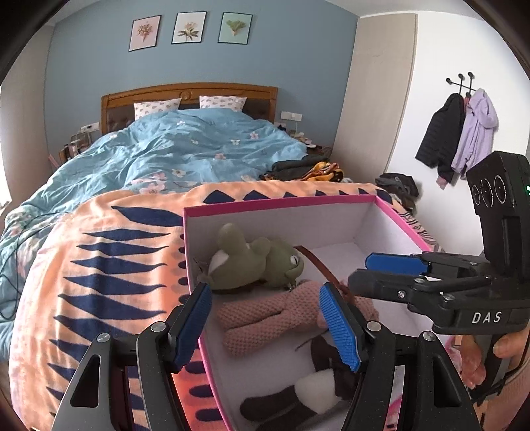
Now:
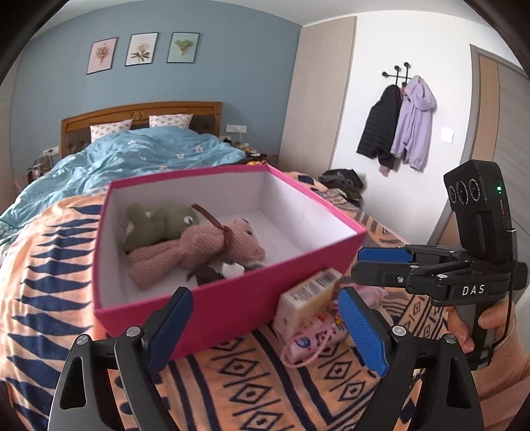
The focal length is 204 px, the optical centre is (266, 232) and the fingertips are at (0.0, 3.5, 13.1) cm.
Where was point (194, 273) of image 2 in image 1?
[307, 347]
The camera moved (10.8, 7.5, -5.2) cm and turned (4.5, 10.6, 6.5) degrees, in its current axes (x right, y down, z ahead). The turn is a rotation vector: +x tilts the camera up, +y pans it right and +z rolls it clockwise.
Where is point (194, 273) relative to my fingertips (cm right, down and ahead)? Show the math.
Match in image 1: (307, 347)
Lens distortion: too large to triangulate
Estimated depth ~ 23.0 cm
Right of the camera ~ -8.6 cm
Down from the camera ~ 5.0 cm
From the fingertips = (right, down, depth) - fingertips = (-8.6, 5.0, 23.0) - (0.0, 3.5, 13.1) = (-8.6, 1.5, 9.9) cm
Between the fingers? no
